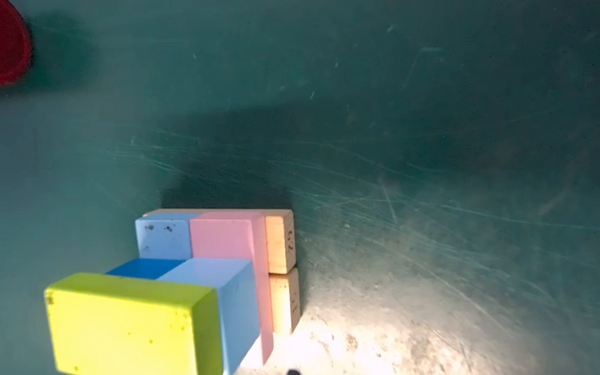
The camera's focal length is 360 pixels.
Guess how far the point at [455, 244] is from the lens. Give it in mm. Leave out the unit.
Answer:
148
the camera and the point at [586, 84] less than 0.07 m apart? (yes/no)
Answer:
No
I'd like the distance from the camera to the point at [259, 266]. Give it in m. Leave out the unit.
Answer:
0.147
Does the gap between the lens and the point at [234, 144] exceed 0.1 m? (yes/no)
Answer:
Yes
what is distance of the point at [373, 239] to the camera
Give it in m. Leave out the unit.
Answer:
0.157
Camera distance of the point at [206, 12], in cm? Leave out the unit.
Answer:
16.3
